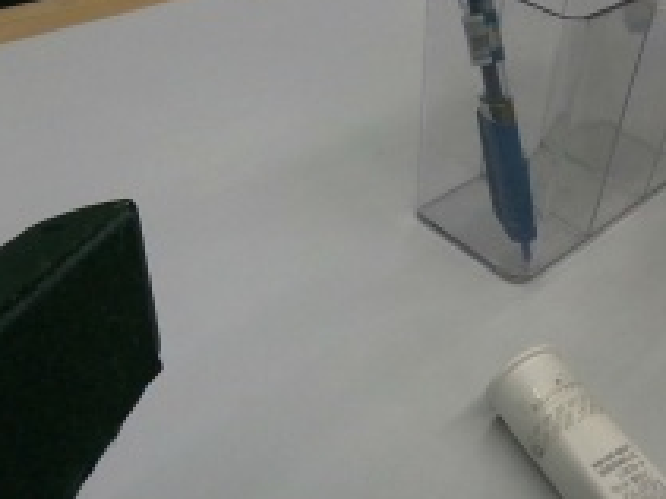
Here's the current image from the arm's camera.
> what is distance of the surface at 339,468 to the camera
around 19.7 cm
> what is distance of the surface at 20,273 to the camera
around 7.1 cm
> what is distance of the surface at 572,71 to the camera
around 19.2 cm
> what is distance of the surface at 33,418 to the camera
around 6.7 cm
